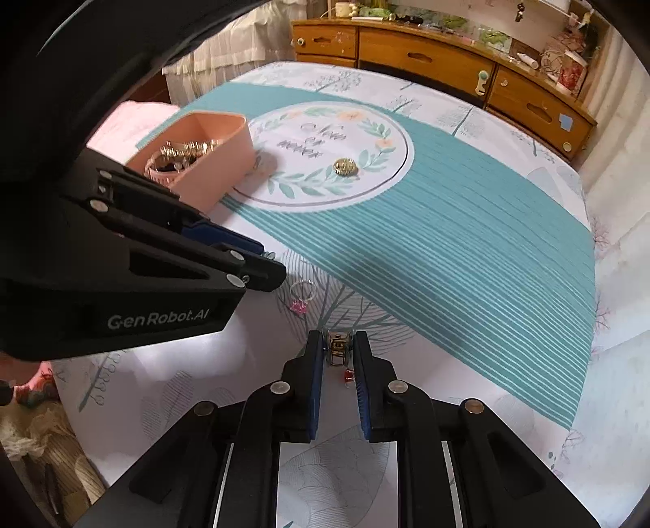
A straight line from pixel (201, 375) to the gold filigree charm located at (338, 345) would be 9.2 cm long.
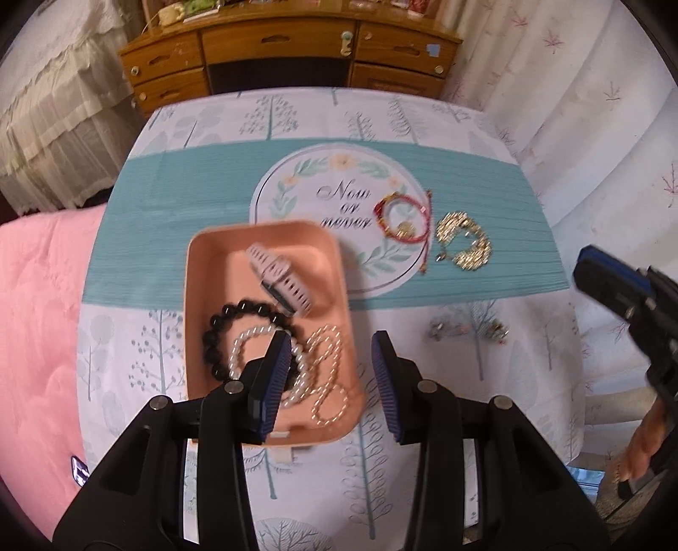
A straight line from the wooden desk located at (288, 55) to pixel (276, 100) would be 48.9 cm long.
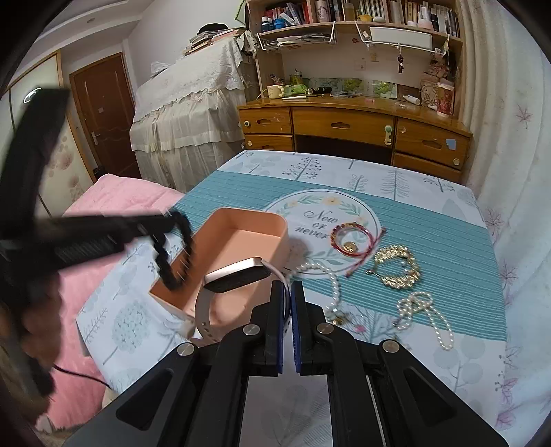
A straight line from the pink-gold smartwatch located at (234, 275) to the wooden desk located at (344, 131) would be 92.4 cm long.
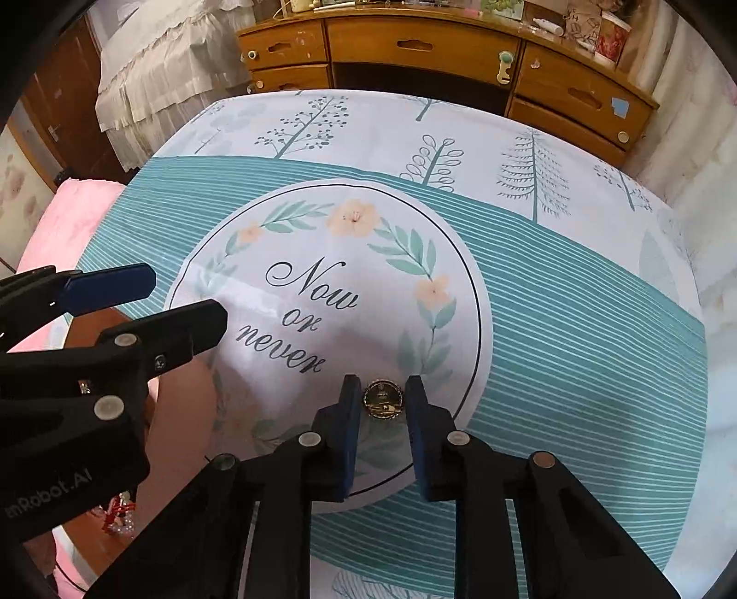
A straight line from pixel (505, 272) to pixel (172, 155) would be 38.0 cm long.
